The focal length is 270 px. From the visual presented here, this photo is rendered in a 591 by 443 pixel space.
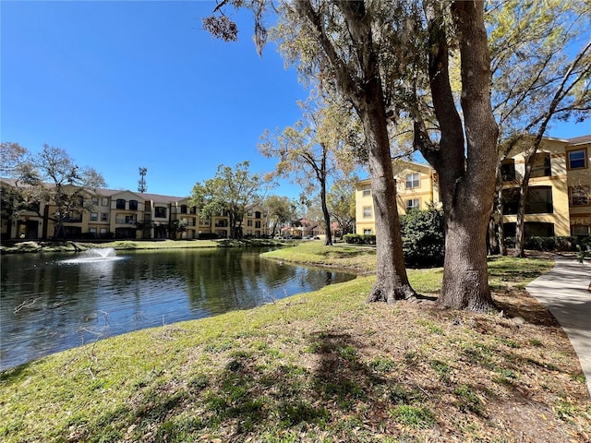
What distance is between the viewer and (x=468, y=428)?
240cm

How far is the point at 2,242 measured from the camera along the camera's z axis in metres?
30.5

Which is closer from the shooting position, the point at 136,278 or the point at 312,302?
the point at 312,302

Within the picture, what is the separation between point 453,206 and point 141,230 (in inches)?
2032

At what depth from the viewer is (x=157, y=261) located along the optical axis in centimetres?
2238

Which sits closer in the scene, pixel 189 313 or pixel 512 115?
pixel 189 313

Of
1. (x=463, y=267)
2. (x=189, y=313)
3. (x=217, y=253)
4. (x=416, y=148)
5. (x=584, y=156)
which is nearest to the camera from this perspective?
(x=463, y=267)

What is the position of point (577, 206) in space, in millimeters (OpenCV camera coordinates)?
(20710, -1119, 19969)

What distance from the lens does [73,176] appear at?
35.4m

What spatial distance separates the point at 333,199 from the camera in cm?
4616

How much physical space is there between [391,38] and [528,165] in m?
12.8

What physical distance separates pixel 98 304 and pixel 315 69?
35.5ft

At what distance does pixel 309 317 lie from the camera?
18.1 ft

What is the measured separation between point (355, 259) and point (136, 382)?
54.8 feet

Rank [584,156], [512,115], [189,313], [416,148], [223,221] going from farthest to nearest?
[223,221] > [584,156] > [512,115] > [189,313] > [416,148]

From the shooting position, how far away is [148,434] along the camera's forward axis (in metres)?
2.57

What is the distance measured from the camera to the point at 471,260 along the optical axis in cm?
494

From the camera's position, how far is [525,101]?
43.3 feet

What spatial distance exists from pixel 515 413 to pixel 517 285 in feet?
22.3

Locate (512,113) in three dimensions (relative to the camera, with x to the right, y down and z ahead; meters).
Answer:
(10.85, -5.37, 13.57)

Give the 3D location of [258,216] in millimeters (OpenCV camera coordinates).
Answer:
(-8928, -1212, 64938)

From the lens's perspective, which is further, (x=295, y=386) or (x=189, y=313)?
(x=189, y=313)

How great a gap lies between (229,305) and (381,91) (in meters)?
8.12
